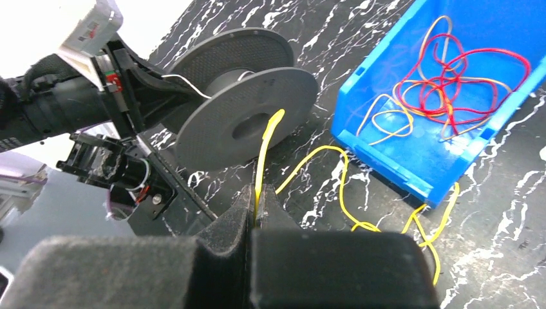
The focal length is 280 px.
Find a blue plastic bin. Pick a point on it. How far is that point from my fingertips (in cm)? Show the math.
Where the fingertips would meet: pixel (258, 190), depth: about 14.9 cm
Blue plastic bin: pixel (423, 162), depth: about 36.2 cm
Forward = object depth - fingertip depth = 36.2 - 14.9 = 21.3 cm
Right of the fingertips: about 20.4 cm
Down from the fingertips: about -1.1 cm
Total distance = sqrt(forward^2 + right^2 + down^2) = sqrt(21.3^2 + 20.4^2 + (-1.1)^2) = 29.5 cm
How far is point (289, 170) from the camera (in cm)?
43.7
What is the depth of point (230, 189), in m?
0.467
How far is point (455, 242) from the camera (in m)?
0.322
